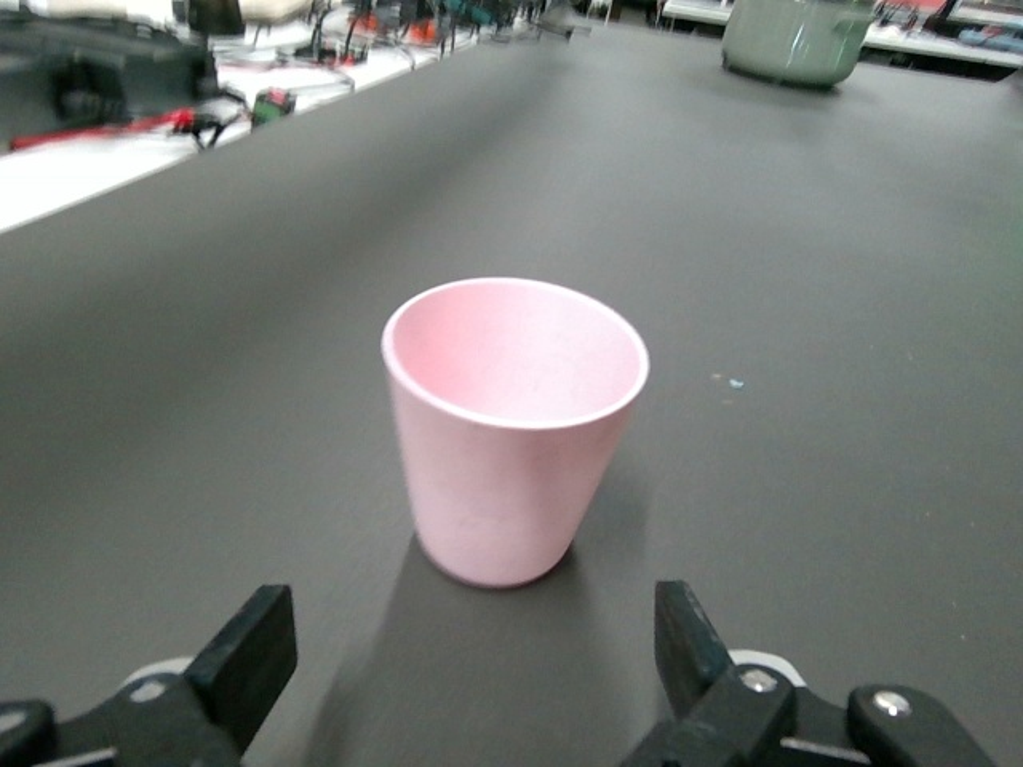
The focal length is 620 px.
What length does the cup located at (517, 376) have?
97 millimeters.
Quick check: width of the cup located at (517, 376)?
69 millimeters.
